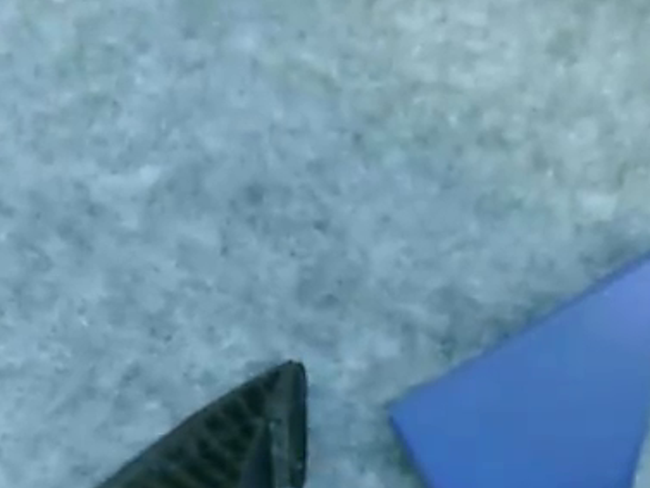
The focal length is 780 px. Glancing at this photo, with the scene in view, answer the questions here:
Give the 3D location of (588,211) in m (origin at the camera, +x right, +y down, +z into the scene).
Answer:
(0.039, -0.005, 0.115)

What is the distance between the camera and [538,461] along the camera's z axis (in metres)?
0.103

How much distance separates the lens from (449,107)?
4.69 inches

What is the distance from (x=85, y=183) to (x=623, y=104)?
3.36 inches

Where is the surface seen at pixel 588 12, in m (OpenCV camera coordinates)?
(0.040, -0.035, 0.117)

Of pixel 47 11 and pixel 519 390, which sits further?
pixel 47 11

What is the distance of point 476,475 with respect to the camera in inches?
4.15

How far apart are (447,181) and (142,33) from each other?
55 mm

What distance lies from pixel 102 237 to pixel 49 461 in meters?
0.037

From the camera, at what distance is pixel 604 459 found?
10.1cm

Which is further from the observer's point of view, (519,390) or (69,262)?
(69,262)

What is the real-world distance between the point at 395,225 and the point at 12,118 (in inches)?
2.59

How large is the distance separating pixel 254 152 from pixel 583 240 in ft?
0.172

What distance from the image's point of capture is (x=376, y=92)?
0.121m

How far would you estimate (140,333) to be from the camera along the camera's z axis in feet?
0.414

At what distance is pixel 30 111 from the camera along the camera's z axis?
131 mm

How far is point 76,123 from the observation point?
129 mm

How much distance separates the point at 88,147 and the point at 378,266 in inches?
2.02

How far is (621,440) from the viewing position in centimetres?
10.1

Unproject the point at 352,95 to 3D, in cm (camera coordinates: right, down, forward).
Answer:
(0.4, -2.3, 12.2)
